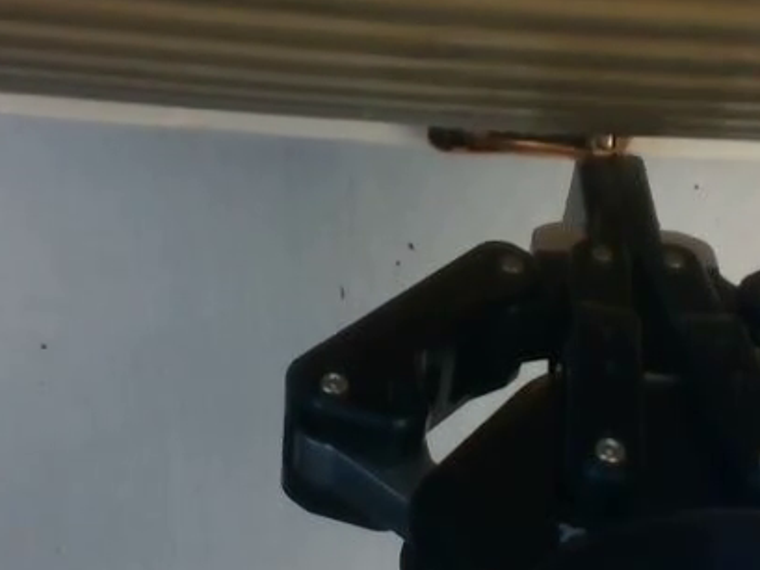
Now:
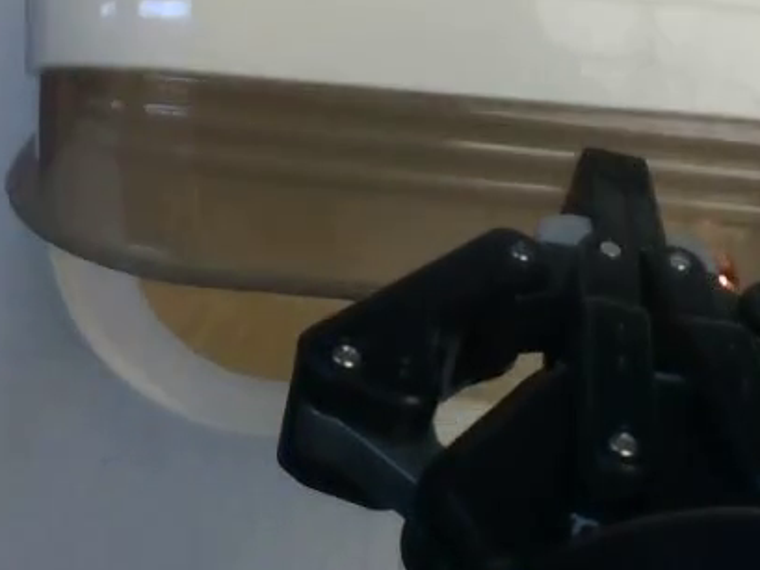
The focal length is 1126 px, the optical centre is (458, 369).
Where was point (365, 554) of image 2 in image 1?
[270, 281]
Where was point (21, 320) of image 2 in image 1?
out of view
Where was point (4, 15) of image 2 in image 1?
out of view
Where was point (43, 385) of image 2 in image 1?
out of view
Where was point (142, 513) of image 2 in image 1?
out of view
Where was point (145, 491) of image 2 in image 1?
out of view
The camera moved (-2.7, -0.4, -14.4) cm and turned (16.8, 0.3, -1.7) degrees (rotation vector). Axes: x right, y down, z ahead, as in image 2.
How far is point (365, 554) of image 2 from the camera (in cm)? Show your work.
Same point in image 1: (270, 281)
Lens distortion: small
Without the rotation = (270, 281) rotated by (-16.8, -0.3, 1.7) degrees = (258, 609)
Shift in x = 258 − 365 = -107 px
Pixels from centre = 258 − 458 = -200 px
Depth = (focal length × move right − pixels from centre × move ahead) ÷ shift = (1126 × (-2.7) − (-200) × (-14.4)) ÷ (-107) = (-3040.2 − 2880) ÷ (-107) = -5920.2 ÷ (-107) = 55.3 cm
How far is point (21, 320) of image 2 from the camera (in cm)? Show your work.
Same point in image 1: out of view, so can't triangulate
Estimated depth ≈ 51.9 cm
